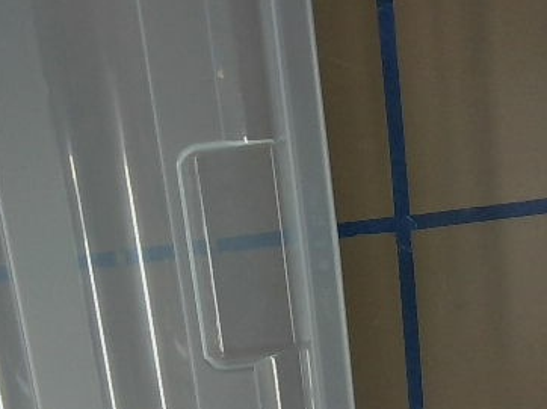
> Work out whether the spot at (358,311) or the spot at (274,236) is the more distant one.
the spot at (358,311)
> Could you tell me how far apart the spot at (502,207) and the spot at (520,183) really are? No need to be exact.
19 millimetres
> what depth is the spot at (540,236) at
No need to be exact.
462 millimetres
> Estimate how far from the lens the spot at (546,138) is. No need to be exact.
451 millimetres
